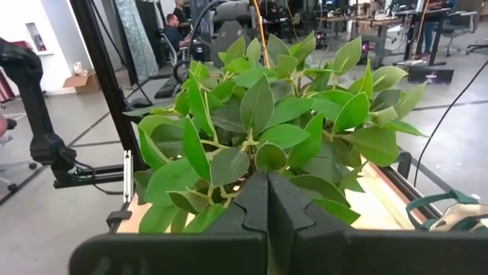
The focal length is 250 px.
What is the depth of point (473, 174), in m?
1.889
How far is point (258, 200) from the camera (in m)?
0.075
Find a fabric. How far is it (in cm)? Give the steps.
Pixel: (138, 40)
Edges: (127, 40), (146, 35)
Size in pixels = √((146 − 127)² + (40 − 35)²) = 20 px
Real size ≈ 38.9 cm
Depth = focal length × real size / size in pixels = 250 × 38.9 / 20 = 486.2 cm
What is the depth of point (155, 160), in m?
0.162
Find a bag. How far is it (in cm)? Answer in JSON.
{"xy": [465, 217], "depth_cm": 38.2}
